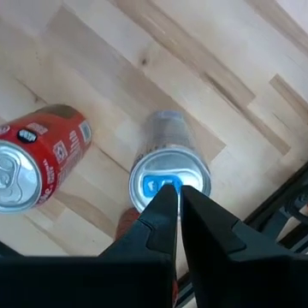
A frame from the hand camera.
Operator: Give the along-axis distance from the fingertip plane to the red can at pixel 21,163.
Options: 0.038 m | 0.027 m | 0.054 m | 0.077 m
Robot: 0.077 m
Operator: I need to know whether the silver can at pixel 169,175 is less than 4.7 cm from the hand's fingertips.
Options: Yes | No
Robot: No
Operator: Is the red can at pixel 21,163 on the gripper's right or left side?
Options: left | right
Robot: left
